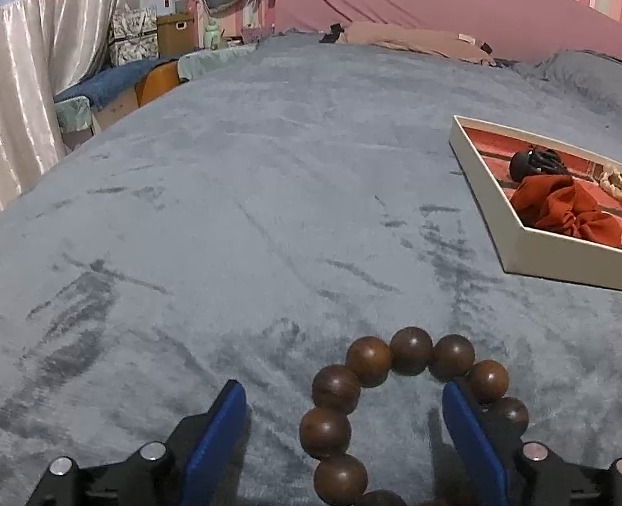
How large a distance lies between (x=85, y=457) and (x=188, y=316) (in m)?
0.09

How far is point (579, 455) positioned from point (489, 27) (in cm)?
189.0

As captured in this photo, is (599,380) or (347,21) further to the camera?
(347,21)

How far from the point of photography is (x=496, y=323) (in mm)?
162

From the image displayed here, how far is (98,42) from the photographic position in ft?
4.17

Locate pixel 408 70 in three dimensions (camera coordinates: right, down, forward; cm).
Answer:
(23.4, -46.9, 76.4)

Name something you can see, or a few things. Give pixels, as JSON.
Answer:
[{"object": "dark brown wooden bead bracelet", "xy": [400, 435]}]

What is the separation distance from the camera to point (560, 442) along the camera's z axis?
10.6cm

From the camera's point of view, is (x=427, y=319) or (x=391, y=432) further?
(x=427, y=319)

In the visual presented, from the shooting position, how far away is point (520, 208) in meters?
0.22

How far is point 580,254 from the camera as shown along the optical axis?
0.17 m

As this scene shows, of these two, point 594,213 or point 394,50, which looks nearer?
point 594,213

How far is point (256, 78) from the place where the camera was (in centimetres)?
63.6

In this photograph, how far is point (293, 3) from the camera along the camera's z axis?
1.44m

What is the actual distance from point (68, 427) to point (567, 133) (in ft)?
2.52

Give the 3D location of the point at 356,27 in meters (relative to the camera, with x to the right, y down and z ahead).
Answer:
(0.186, -1.078, 1.381)

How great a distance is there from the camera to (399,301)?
177 mm

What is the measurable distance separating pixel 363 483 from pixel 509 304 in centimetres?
13.3
